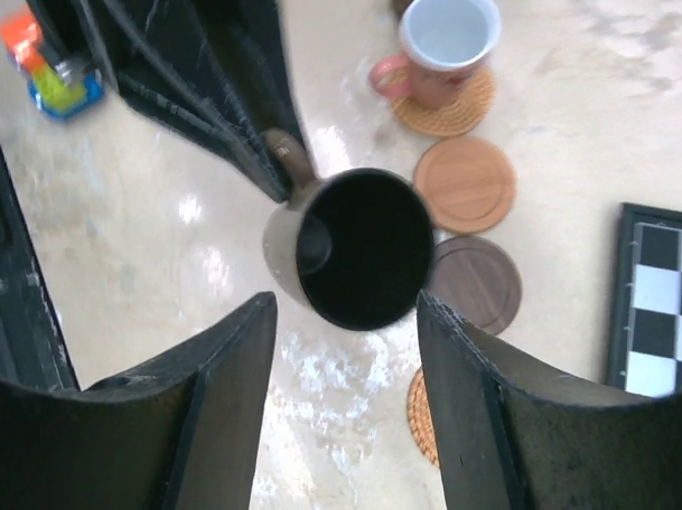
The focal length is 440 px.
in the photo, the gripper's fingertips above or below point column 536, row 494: above
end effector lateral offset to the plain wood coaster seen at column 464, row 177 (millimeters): right 103
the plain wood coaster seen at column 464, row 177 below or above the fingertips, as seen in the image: above
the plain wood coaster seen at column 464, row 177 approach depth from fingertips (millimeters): 218
